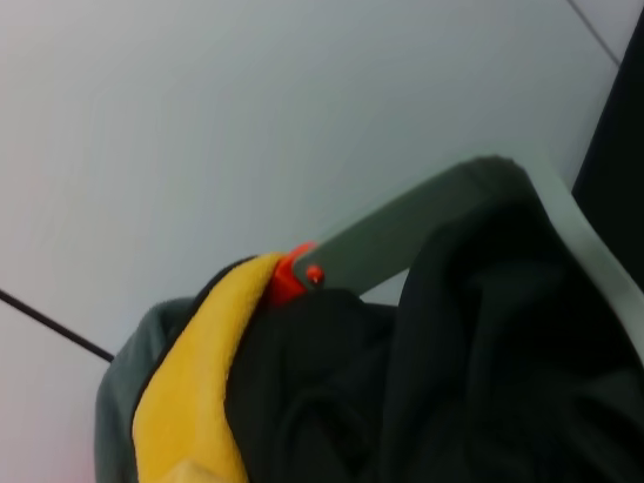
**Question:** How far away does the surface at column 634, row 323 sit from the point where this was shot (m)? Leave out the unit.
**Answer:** 0.235

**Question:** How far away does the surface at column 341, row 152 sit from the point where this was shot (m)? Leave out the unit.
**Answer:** 0.495

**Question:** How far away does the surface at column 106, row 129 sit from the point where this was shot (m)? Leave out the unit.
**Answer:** 0.415

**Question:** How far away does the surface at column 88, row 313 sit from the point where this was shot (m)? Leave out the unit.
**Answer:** 0.414

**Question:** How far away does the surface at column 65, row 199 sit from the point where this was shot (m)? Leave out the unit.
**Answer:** 0.405

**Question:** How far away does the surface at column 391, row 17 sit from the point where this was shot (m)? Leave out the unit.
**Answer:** 0.508

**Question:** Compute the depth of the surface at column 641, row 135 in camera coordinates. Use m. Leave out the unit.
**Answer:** 0.591

